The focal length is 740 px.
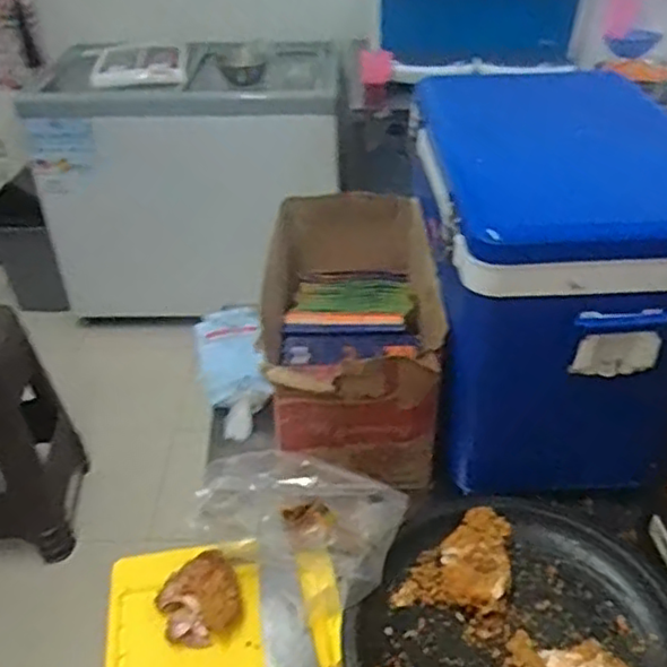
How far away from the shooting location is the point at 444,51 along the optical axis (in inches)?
87.25

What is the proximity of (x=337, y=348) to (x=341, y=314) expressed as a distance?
58 millimetres

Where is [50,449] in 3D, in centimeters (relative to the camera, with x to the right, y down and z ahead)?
(-67.9, 27.8, 179.0)

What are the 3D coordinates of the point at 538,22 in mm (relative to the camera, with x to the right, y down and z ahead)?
(599, -908, 2137)

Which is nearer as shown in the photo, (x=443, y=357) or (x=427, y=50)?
(x=443, y=357)

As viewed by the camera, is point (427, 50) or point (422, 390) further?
point (427, 50)

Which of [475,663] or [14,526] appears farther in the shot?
[14,526]

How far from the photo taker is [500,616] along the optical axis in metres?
0.777

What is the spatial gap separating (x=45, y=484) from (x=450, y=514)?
48.89 inches

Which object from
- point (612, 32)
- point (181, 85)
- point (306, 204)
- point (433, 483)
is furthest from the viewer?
point (181, 85)

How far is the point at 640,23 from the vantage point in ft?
7.092

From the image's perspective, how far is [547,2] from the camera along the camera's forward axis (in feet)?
6.886

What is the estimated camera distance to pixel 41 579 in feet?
5.656

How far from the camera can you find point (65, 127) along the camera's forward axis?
2058 mm

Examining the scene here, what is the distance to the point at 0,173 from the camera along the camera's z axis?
2.571 metres

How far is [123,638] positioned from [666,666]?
1.777ft

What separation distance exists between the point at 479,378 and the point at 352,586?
0.268 m

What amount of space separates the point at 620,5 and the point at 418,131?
4.773 ft

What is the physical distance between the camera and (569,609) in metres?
0.780

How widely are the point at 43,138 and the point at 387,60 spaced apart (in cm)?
97.3

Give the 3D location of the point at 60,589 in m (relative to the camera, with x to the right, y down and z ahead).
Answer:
(-0.637, 0.598, 1.738)

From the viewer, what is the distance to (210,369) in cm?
112.7

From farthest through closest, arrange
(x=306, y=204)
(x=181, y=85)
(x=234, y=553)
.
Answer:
(x=181, y=85) > (x=306, y=204) > (x=234, y=553)
